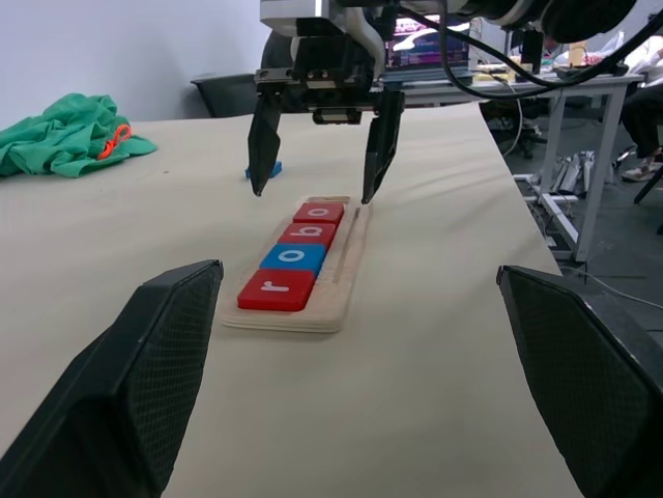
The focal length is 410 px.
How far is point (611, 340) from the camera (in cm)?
6.3
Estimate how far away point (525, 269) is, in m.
0.096
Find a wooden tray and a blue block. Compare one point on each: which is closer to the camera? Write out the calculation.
Wooden tray: at (323, 315), depth ≈ 17.7 cm
Blue block: at (286, 256), depth ≈ 22.0 cm
Compare the depths: 17.7 < 22.0
Answer: wooden tray
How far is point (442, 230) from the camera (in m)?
0.260
